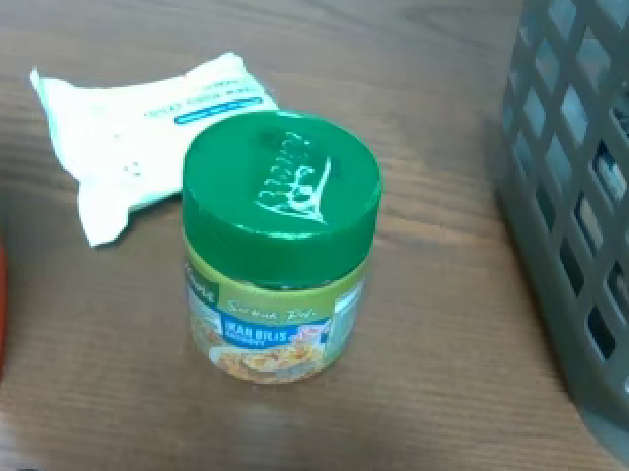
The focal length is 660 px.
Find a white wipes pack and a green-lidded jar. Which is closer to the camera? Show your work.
White wipes pack: pixel (122, 130), depth: about 28.8 cm
Green-lidded jar: pixel (281, 171), depth: about 21.5 cm
Comparison: 21.5 < 28.8
Closer: green-lidded jar
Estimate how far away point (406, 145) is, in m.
0.379
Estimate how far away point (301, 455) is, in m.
0.239
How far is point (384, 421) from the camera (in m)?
0.254
